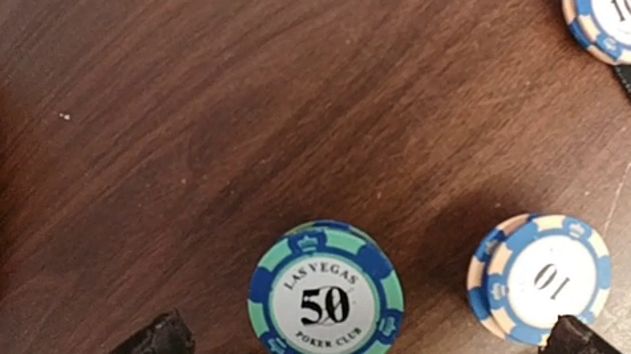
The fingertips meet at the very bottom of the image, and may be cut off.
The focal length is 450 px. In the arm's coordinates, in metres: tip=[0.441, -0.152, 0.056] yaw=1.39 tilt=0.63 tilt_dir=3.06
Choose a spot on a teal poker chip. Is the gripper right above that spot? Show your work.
Teal poker chip: at (327, 306)
Going straight down, the gripper lands at: (370, 332)
Offset right in the image ≈ -0.011 m
Offset up in the image ≈ 0.007 m
Image right, in the arm's axes = (cos(yaw), sin(yaw)) = (cos(1.39), sin(1.39)) = (0.180, 0.984)
Image up, in the arm's axes = (-sin(yaw), cos(yaw)) = (-0.984, 0.180)
Move = offset right × image right + offset up × image up = -0.011 × (0.180, 0.984) + 0.007 × (-0.984, 0.180) = (-0.009, -0.010) m
New position = tip + move = (0.441, -0.152) + (-0.009, -0.010) = (0.432, -0.162) m
Distance to move = √((-0.009)² + (-0.010)²) = 0.013 m
Lined up (within 0.02 m)? 0.013 < 0.02, so yes
